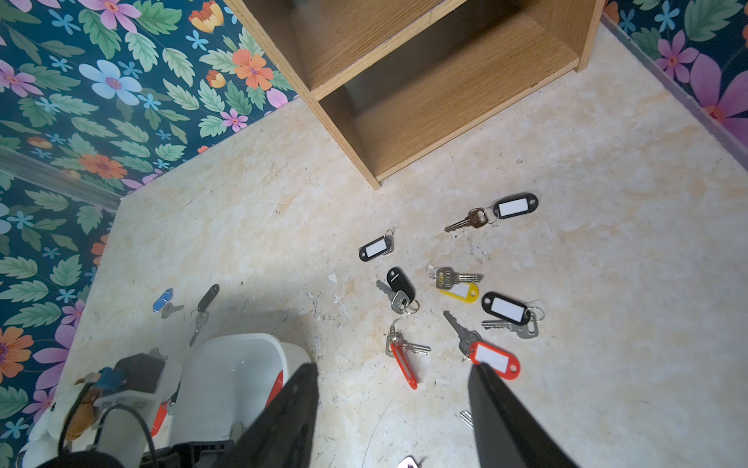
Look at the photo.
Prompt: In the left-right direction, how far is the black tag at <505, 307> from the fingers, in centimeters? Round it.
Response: right: 12

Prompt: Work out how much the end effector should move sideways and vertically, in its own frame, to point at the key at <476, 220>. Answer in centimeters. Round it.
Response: right: 11, down: 5

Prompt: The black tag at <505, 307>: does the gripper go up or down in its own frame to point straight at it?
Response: down

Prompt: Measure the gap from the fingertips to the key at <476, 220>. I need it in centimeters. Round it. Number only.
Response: 26

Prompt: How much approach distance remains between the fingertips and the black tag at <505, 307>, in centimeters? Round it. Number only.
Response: 15

